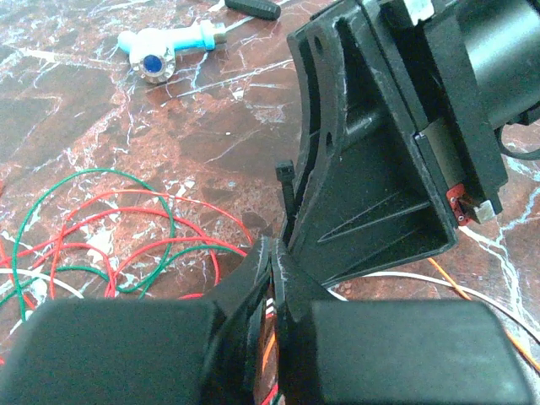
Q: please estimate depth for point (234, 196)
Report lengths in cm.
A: ~22.8 cm
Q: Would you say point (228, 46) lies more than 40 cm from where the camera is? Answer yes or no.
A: no
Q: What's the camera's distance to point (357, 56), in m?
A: ~0.107 m
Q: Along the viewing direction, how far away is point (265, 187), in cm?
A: ~23.1 cm
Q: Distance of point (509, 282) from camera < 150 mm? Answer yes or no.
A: no
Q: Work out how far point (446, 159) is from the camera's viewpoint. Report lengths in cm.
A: ~11.9 cm
